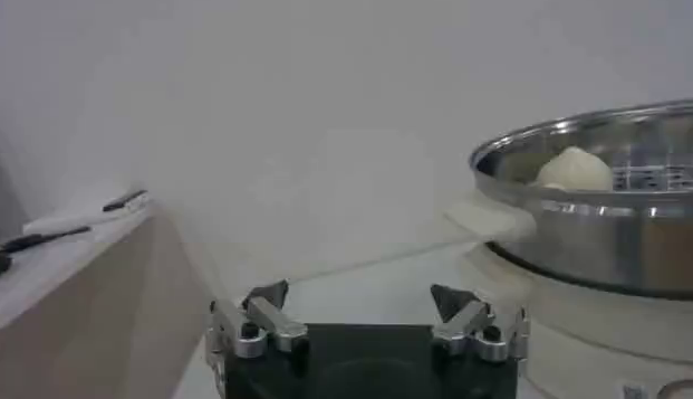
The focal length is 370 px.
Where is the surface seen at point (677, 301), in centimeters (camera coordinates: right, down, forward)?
(21.5, 6.6, 24.0)

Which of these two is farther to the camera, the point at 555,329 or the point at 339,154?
the point at 339,154

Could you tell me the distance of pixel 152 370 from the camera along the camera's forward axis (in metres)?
0.748

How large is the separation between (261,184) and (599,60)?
1.963ft

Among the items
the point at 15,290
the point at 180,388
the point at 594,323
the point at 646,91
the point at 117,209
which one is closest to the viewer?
the point at 594,323

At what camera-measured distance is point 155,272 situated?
0.684m

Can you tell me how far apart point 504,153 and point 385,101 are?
23.6 centimetres

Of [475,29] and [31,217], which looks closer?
[475,29]

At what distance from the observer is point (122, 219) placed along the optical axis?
554 millimetres

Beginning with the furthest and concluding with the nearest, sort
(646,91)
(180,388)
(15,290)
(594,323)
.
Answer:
(646,91) → (180,388) → (15,290) → (594,323)

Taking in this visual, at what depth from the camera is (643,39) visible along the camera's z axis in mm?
592

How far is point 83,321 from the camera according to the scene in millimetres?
707

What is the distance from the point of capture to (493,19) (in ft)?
1.897

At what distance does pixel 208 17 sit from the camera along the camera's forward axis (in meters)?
0.565

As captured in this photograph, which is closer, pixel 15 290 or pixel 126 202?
pixel 15 290

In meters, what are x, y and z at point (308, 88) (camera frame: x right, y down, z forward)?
(-0.062, -0.181, 0.601)

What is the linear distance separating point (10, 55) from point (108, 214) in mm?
296

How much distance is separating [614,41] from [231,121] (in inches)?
24.99

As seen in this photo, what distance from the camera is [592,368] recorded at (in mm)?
302

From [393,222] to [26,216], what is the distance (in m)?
0.653

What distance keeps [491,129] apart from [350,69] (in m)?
0.259

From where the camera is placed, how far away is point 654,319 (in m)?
0.255

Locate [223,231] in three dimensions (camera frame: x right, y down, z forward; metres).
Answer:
(-0.223, 0.059, 0.666)
